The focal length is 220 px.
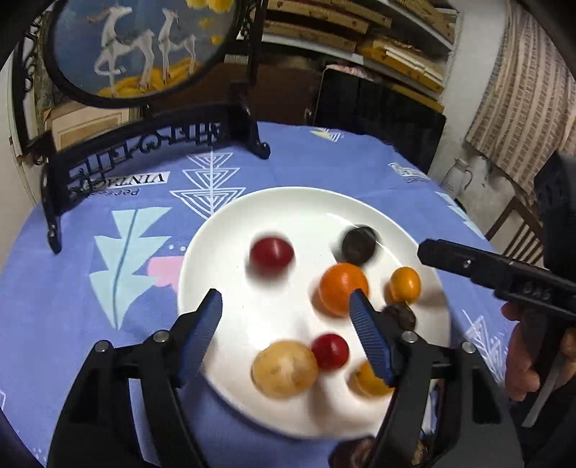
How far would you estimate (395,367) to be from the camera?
0.062 m

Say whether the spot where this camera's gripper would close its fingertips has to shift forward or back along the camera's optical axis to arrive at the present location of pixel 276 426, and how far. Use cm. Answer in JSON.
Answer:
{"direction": "back", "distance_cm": 3.7}

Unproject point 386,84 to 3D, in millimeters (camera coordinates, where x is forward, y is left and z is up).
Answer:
(1044, -639, 962)

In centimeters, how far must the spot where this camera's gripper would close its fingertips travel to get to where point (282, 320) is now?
5.9

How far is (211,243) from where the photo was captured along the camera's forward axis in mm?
192

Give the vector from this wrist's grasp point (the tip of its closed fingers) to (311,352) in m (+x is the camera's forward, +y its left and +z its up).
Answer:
(0.002, -0.018, -0.043)

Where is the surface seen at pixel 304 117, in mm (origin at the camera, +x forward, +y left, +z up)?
(1050, -101, 632)

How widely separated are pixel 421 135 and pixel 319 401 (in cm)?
157.5

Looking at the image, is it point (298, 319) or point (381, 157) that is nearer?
point (298, 319)

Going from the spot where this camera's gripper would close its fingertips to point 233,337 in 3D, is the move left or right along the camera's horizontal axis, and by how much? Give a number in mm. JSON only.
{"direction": "left", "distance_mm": 40}

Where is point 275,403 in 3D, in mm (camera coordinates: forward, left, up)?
(117, 6, -111)

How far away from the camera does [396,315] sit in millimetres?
167

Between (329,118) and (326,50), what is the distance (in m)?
0.399

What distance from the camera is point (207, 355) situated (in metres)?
0.123

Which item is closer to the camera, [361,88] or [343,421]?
[343,421]

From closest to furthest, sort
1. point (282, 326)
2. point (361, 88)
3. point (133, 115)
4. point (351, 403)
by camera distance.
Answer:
point (351, 403)
point (282, 326)
point (133, 115)
point (361, 88)

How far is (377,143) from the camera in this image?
57.8cm

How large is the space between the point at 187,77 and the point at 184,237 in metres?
0.244

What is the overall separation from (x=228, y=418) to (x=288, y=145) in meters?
0.465

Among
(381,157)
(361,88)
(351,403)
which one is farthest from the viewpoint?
(361,88)

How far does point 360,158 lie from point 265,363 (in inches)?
18.26

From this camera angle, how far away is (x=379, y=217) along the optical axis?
0.852 feet

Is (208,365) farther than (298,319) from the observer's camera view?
No

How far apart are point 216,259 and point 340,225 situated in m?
0.151

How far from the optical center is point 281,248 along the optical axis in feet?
0.585

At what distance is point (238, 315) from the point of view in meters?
0.171

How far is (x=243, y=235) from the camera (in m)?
0.220
